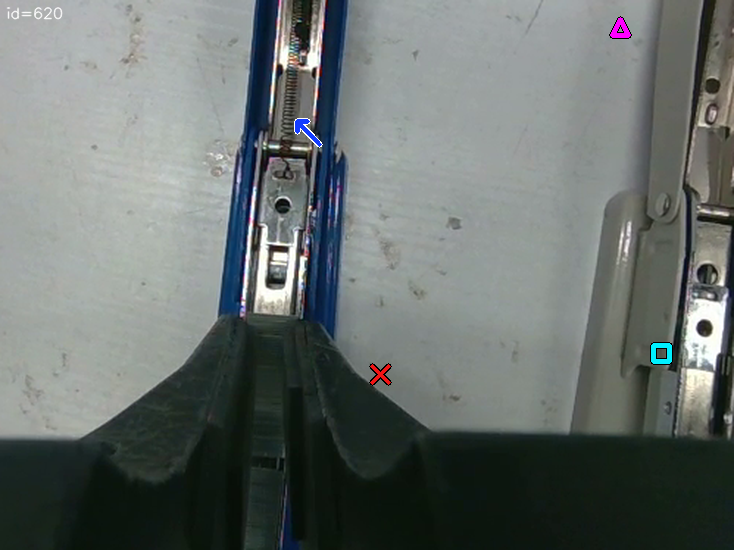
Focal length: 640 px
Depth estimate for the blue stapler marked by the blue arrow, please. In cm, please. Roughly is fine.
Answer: 16
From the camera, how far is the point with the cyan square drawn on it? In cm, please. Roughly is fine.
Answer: 17
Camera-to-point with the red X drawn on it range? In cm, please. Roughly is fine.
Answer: 19
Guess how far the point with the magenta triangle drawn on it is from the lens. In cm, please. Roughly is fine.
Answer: 20
